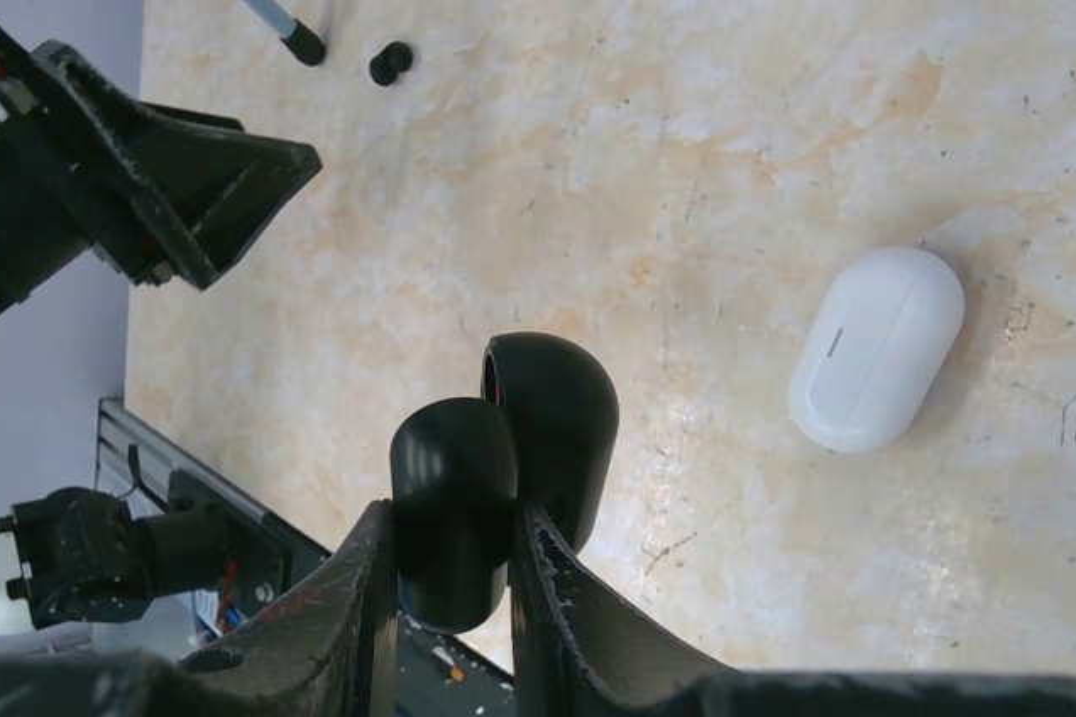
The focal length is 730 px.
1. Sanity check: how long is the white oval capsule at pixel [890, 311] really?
Around 6.6cm
